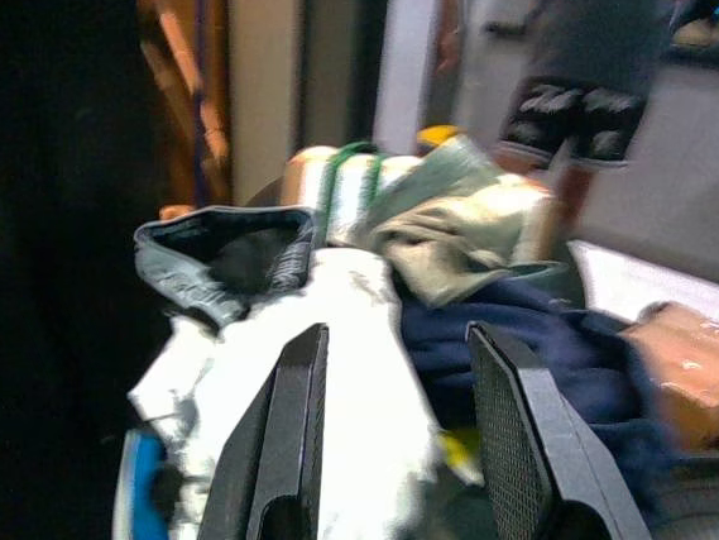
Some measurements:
Is point (210,257) less than 63 centimetres away from where the picture was taken?

yes

Is point (341,490) less than 16 centimetres away from where the picture was taken?

no

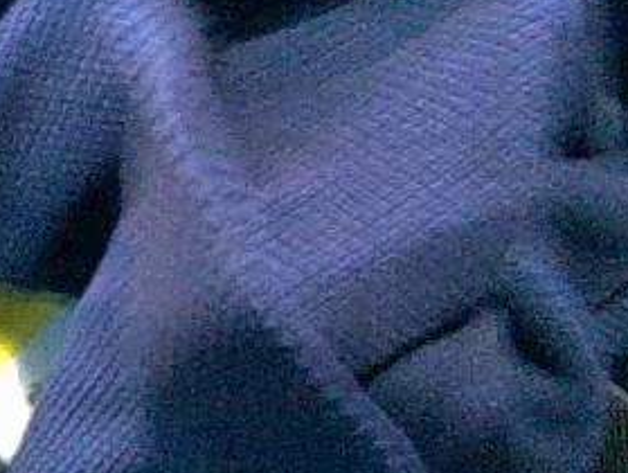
Is point (70,201) less than 13 centimetres away from where the picture was taken?

yes

Is point (255,131) less than 5 centimetres away from where the picture was taken?

no

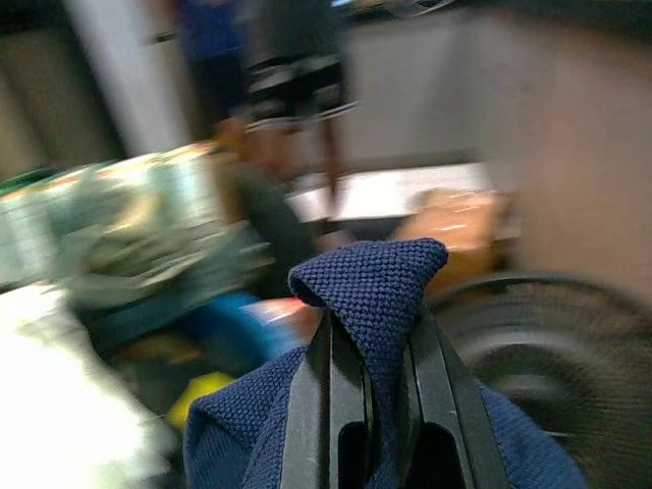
Is point (189,235) less than 20 centimetres away from where the picture was taken?

no

Is point (68,232) less than 40 centimetres away from where the picture was taken?

yes

